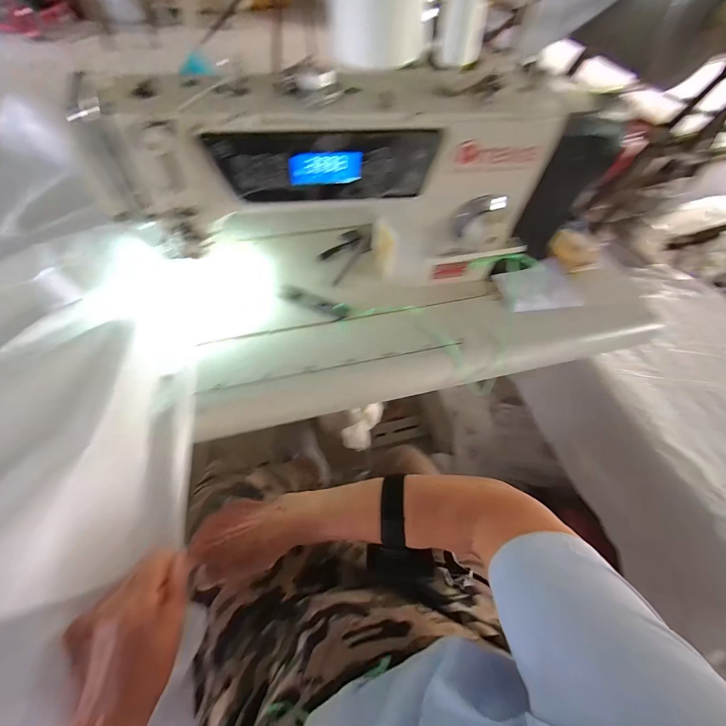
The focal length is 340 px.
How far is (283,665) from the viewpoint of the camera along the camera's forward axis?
36.3cm

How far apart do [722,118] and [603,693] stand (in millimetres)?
2297

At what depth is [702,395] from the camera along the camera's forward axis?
575mm

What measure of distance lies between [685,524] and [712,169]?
188.4 centimetres

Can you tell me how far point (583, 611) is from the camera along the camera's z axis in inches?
7.57

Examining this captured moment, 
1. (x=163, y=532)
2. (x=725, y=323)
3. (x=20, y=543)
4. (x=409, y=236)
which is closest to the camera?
(x=20, y=543)

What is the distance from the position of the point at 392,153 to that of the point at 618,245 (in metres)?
1.194

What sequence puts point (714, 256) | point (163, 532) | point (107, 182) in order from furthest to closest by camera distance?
point (714, 256)
point (163, 532)
point (107, 182)

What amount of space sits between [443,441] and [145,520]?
790 millimetres

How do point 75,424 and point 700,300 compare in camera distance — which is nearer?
point 75,424

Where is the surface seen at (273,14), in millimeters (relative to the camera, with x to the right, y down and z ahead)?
(-440, -1721, 1679)

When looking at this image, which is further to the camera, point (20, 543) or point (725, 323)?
point (725, 323)

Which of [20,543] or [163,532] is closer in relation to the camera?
[20,543]

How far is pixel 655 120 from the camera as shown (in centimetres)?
119.9

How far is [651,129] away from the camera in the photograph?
1.225 m

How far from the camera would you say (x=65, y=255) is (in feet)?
1.245

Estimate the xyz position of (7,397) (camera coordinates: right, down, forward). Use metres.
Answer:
(-0.305, 0.029, 0.292)

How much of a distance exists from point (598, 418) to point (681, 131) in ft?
5.680

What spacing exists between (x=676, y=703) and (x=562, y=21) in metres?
2.226

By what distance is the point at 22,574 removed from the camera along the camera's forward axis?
236 millimetres

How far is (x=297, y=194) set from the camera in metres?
0.321

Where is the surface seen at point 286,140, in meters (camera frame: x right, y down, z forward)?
(-0.062, -0.179, 0.274)

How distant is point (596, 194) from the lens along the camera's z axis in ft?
4.724
